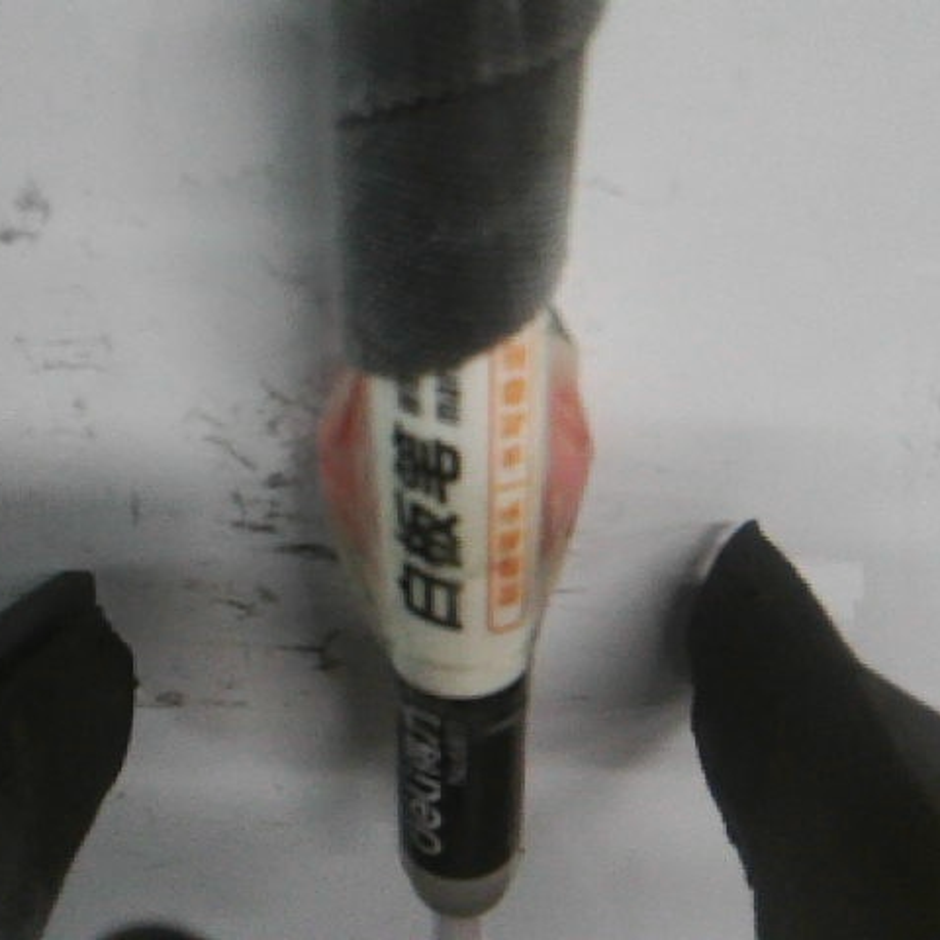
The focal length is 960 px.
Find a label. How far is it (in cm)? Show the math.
Pixel: (459, 745)
Edge pixels: (400, 779), (521, 779)
Span in the image = 521 - 400 = 121 px
Physical span: about 1.3 cm
Distance = focal length * physical span / span in the image = 960 * 1.3 / 121 = 10.3 cm
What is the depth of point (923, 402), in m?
0.108
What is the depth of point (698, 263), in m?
0.100
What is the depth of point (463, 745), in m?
0.099
